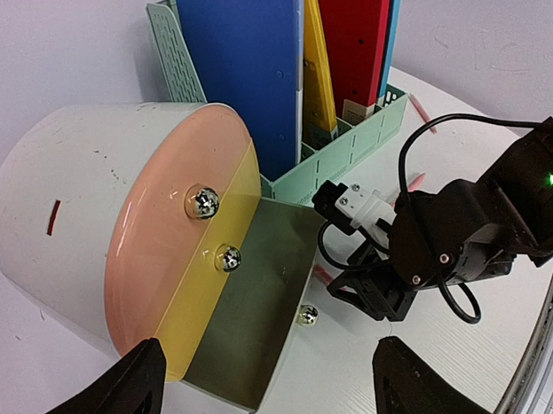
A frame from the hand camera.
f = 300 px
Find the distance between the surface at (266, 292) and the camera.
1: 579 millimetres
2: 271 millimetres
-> 2: 271 millimetres
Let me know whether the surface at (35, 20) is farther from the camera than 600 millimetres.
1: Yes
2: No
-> 2: No
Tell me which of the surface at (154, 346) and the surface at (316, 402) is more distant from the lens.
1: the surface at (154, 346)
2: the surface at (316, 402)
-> 2: the surface at (316, 402)
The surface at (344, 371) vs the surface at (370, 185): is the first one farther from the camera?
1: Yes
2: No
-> 2: No
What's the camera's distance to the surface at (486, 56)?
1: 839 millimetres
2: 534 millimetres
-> 2: 534 millimetres
